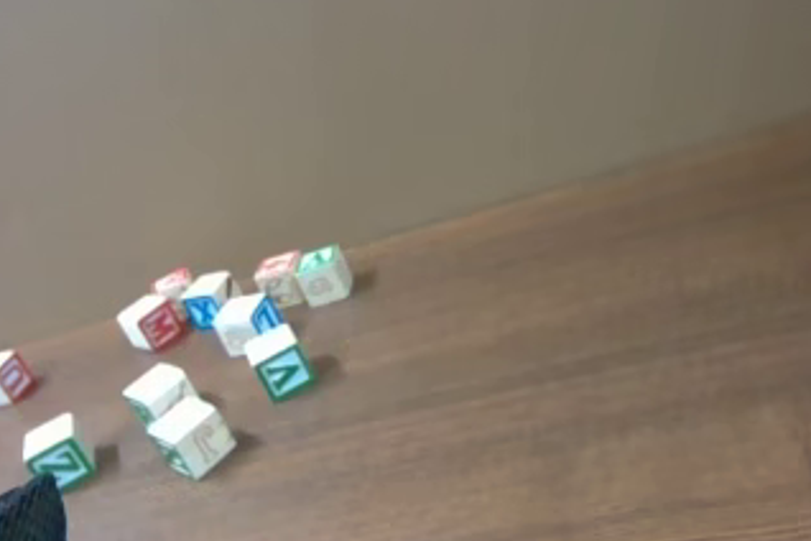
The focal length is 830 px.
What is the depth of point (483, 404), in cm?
43.7
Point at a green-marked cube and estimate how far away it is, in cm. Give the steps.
Pixel: (281, 366)
Opposite edges: (264, 335), (294, 391)
Apparent size = √((294 - 264)² + (391 - 335)²) = 64 px
Actual size ≈ 3.9 cm
Distance from the camera = focal length · actual size / apparent size = 830 · 3.9 / 64 = 50.6 cm
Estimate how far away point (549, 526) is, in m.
0.347
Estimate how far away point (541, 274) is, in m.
0.538
